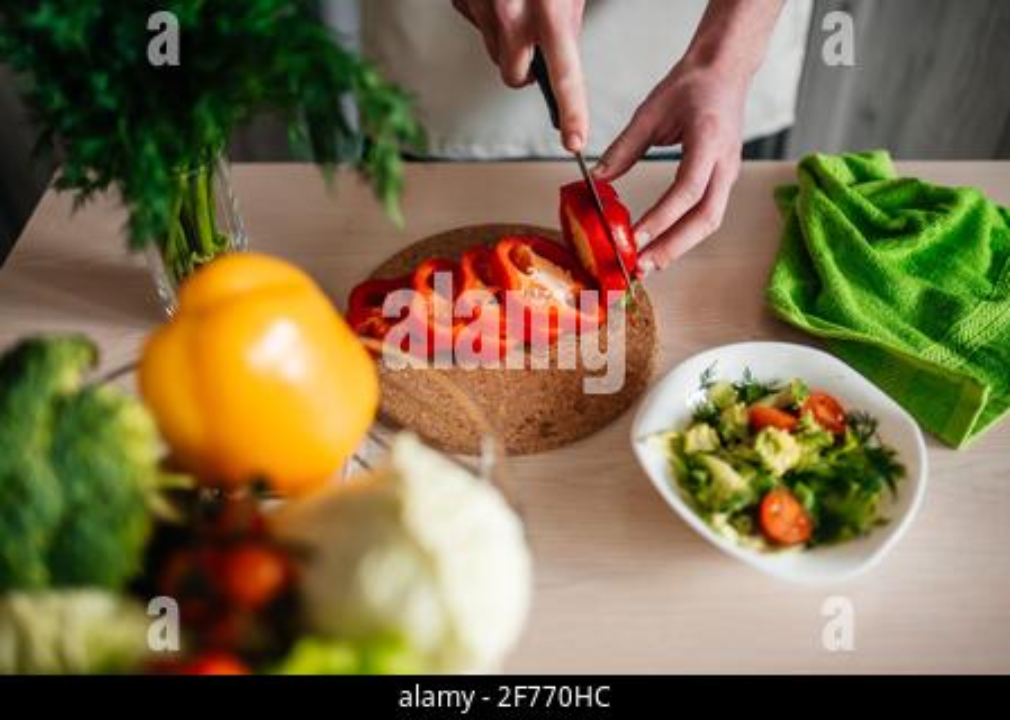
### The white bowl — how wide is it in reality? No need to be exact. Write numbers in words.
nineteen centimetres

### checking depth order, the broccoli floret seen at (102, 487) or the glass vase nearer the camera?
the broccoli floret

